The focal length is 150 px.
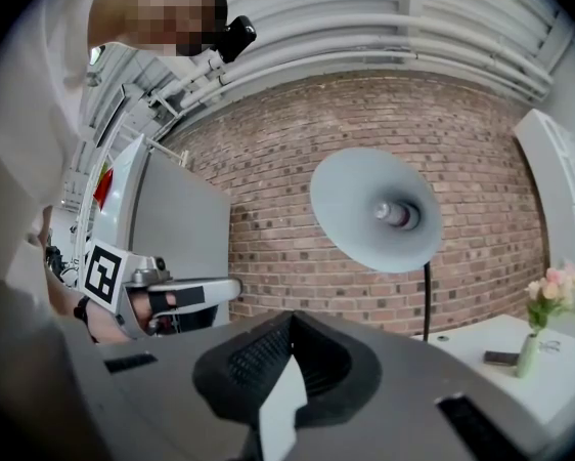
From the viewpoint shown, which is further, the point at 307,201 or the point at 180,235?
the point at 307,201

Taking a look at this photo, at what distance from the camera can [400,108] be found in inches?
26.79

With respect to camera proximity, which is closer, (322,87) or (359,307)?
(359,307)

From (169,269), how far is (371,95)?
145.6 centimetres

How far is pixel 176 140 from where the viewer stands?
140.2cm

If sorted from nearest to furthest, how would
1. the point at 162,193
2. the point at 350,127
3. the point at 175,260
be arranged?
the point at 162,193 → the point at 175,260 → the point at 350,127

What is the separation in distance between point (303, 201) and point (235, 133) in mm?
813

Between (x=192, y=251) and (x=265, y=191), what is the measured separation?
0.499 metres

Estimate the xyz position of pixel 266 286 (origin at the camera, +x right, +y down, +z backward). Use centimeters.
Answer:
(-11.1, 29.1, -78.1)

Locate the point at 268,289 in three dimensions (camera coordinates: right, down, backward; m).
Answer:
(-0.100, 0.306, -0.774)

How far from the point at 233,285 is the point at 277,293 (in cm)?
63.4

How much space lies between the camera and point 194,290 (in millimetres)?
149

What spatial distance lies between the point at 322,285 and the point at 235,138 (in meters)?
1.151

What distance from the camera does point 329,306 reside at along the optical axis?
0.662 m

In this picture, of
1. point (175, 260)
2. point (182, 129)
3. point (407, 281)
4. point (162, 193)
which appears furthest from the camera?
point (182, 129)

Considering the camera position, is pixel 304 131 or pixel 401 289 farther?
pixel 304 131

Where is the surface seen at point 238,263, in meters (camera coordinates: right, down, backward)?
(-0.278, 0.189, -0.856)

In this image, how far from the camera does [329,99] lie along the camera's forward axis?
2.768 feet

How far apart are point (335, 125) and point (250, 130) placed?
0.605 meters

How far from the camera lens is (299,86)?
95.5 cm

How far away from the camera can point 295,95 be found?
94.4 cm

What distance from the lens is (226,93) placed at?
1.262 meters

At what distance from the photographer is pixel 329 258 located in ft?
2.293
